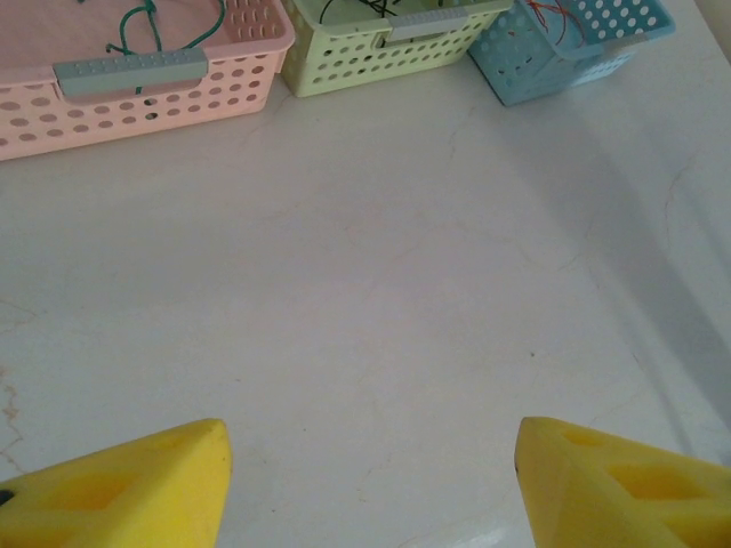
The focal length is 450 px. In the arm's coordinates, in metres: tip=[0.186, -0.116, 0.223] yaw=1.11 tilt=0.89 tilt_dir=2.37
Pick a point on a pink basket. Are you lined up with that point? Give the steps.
Pink basket: at (43, 33)
Where the gripper would land, going straight down: (254, 450)
Offset right in the image ≈ -0.174 m
Offset up in the image ≈ 0.278 m
Image right, in the arm's axes = (cos(yaw), sin(yaw)) = (cos(1.11), sin(1.11)) = (0.445, 0.896)
Image up, in the arm's axes = (-sin(yaw), cos(yaw)) = (-0.896, 0.445)
Move = offset right × image right + offset up × image up = -0.174 × (0.445, 0.896) + 0.278 × (-0.896, 0.445) = (-0.327, -0.032) m
New position = tip + move = (0.186, -0.116) + (-0.327, -0.032) = (-0.141, -0.148) m
Length of the move = √((-0.327)² + (-0.032)²) = 0.329 m
Lined up (within 0.02 m)? 0.329 ≥ 0.02, so no
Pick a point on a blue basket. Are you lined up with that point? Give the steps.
Blue basket: at (527, 62)
Where the gripper would land, going straight down: (254, 450)
Offset right in the image ≈ 0.208 m
Offset up in the image ≈ 0.328 m
Image right, in the arm's axes = (cos(yaw), sin(yaw)) = (cos(1.11), sin(1.11)) = (0.445, 0.896)
Image up, in the arm's axes = (-sin(yaw), cos(yaw)) = (-0.896, 0.445)
Move = offset right × image right + offset up × image up = 0.208 × (0.445, 0.896) + 0.328 × (-0.896, 0.445) = (-0.201, 0.332) m
New position = tip + move = (0.186, -0.116) + (-0.201, 0.332) = (-0.015, 0.216) m
Length of the move = √((-0.201)² + 0.332²) = 0.388 m
Lined up (within 0.02 m)? 0.388 ≥ 0.02, so no
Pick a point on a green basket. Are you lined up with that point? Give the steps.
Green basket: at (359, 46)
Where the gripper would land, going straight down: (254, 450)
Offset right in the image ≈ 0.046 m
Offset up in the image ≈ 0.287 m
Image right, in the arm's axes = (cos(yaw), sin(yaw)) = (cos(1.11), sin(1.11)) = (0.445, 0.896)
Image up, in the arm's axes = (-sin(yaw), cos(yaw)) = (-0.896, 0.445)
Move = offset right × image right + offset up × image up = 0.046 × (0.445, 0.896) + 0.287 × (-0.896, 0.445) = (-0.237, 0.169) m
New position = tip + move = (0.186, -0.116) + (-0.237, 0.169) = (-0.051, 0.053) m
Length of the move = √((-0.237)² + 0.169²) = 0.291 m
Lined up (within 0.02 m)? 0.291 ≥ 0.02, so no
